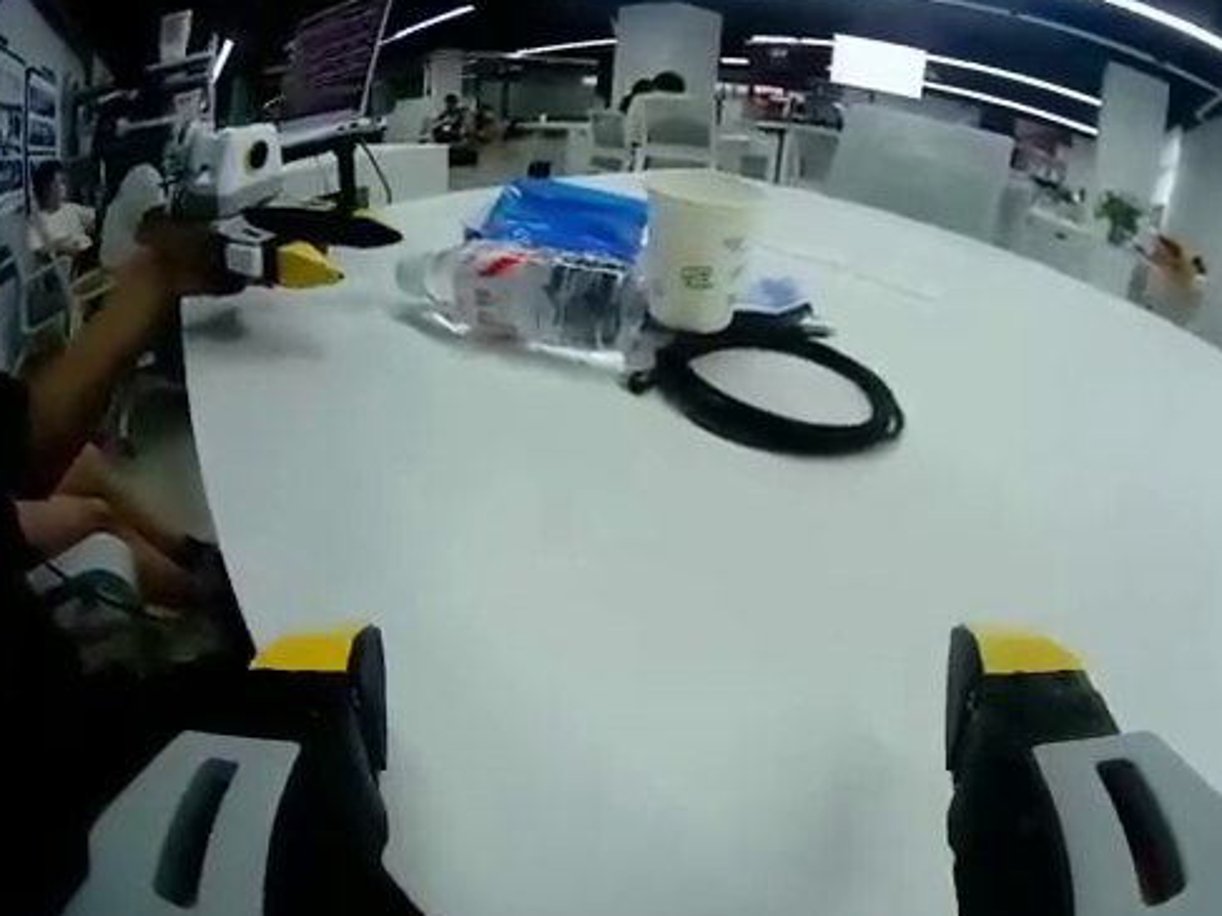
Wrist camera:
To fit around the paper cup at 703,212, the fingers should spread 58 mm.
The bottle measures 54 mm across.
